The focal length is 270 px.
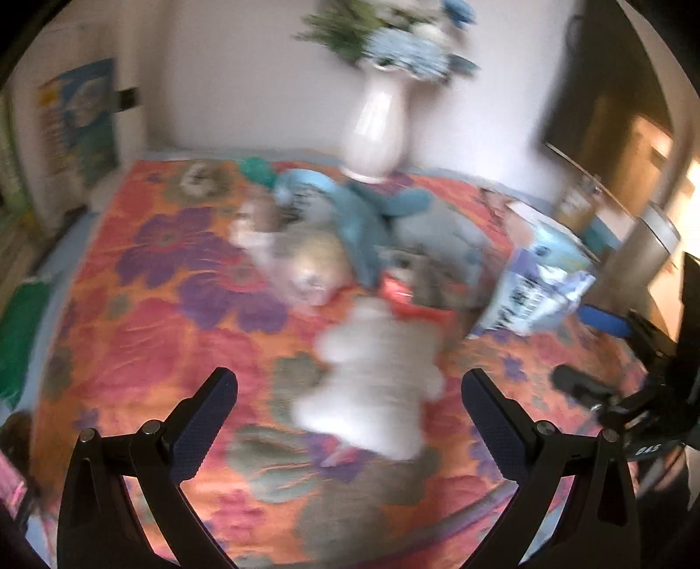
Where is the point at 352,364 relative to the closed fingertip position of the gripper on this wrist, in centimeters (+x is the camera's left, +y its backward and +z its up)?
(-0.3, -1.6, -0.5)

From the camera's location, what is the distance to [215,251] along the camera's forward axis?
214mm

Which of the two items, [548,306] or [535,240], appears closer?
[548,306]

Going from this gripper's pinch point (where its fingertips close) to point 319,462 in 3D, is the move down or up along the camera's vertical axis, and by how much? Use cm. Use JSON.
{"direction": "down", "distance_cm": 6.0}

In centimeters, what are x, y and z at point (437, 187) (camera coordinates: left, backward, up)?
(-14.5, -39.1, 16.8)

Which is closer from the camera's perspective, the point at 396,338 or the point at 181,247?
the point at 396,338

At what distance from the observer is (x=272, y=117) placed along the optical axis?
350 millimetres

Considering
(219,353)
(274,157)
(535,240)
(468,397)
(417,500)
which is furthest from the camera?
(274,157)

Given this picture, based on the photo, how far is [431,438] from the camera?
0.149m

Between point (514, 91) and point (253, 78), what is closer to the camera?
point (253, 78)

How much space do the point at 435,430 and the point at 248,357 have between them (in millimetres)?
131

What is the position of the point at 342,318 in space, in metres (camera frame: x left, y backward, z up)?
(0.003, -0.198, -0.019)

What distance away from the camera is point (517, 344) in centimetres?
21.6

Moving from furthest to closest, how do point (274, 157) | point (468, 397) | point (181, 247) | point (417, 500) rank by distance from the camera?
point (274, 157)
point (181, 247)
point (417, 500)
point (468, 397)

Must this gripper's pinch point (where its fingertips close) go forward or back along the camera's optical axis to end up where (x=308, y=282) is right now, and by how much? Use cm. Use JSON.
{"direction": "forward", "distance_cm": 3.9}

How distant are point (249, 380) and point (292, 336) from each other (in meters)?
0.043

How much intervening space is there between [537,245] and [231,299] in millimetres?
351

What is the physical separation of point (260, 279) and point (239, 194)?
135mm

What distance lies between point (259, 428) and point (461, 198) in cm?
41.8

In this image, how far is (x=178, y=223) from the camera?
0.228 m

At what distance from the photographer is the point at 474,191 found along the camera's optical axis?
420 millimetres

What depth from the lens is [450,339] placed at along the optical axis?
205mm

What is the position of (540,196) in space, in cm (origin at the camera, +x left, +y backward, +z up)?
(-55.5, -58.9, 27.6)

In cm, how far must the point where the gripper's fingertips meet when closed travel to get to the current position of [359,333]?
2.9

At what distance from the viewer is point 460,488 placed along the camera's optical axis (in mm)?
126

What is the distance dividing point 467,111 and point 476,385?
0.518 m

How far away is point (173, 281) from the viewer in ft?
0.604
